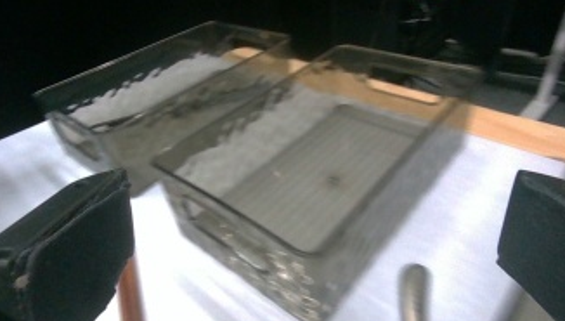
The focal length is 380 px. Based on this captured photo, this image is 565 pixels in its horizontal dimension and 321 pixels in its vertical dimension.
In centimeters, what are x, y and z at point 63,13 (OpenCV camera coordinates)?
(-49.0, -33.0, 83.0)

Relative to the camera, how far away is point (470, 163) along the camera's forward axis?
35.7 centimetres

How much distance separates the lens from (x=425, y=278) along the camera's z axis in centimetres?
26.0

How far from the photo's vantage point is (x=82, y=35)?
880 millimetres

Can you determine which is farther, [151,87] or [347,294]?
[151,87]

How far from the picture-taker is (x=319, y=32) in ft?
5.434

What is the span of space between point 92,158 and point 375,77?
308mm

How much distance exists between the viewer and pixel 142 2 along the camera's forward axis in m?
1.080

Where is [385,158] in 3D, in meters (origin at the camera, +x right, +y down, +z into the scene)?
(0.102, -0.002, 0.374)

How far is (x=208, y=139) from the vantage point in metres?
0.317

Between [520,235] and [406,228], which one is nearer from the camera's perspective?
[520,235]

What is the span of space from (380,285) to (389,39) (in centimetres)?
147.9

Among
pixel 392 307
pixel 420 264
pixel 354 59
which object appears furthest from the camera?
pixel 354 59

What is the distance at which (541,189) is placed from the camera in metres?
0.078

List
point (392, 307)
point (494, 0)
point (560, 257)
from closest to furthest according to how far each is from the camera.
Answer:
point (560, 257)
point (392, 307)
point (494, 0)

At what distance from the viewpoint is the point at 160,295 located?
0.897 ft

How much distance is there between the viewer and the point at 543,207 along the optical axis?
3.05 inches

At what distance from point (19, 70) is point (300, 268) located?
0.796 meters

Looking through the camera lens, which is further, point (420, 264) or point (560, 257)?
point (420, 264)

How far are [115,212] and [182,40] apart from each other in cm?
48.7

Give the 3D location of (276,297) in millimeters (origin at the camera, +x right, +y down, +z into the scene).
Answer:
(-4, 91, 251)

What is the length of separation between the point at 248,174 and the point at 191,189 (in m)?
0.124

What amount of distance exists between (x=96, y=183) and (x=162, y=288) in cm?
22.6
